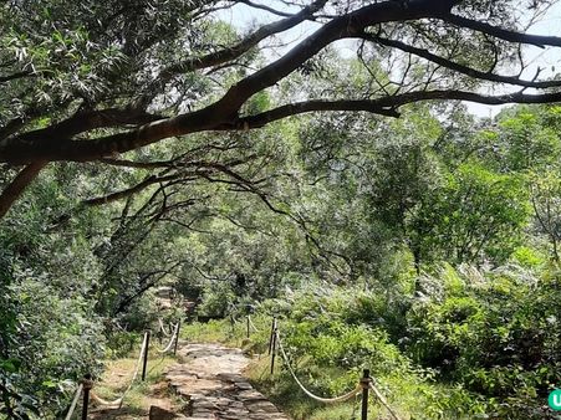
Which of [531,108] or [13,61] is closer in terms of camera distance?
[13,61]

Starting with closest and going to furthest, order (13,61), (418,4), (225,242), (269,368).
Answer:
1. (418,4)
2. (13,61)
3. (269,368)
4. (225,242)

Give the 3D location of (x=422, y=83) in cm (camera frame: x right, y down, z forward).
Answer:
(151, -135, 598)

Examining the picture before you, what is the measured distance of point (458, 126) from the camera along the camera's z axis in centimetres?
1506

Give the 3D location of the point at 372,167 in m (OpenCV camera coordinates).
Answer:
(1.90, -0.88, 11.56)

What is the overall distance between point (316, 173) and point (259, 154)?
1.02 m

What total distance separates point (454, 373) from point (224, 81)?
18.4 ft

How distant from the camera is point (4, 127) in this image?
6215mm

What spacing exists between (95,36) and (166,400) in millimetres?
6563

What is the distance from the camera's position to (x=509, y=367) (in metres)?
6.23

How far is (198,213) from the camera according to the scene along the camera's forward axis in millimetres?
15018

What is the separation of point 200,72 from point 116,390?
22.0 ft

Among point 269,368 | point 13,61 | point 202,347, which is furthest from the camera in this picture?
point 202,347

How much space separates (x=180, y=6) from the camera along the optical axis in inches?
180

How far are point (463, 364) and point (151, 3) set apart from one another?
5.68 metres

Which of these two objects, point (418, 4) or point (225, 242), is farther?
point (225, 242)

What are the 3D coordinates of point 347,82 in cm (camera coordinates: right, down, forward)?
(83, -158, 695)

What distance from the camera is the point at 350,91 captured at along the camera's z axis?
665cm

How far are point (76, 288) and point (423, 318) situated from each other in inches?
239

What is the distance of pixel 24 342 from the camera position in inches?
201

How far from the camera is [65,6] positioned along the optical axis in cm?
442

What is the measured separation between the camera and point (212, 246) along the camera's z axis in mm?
24524
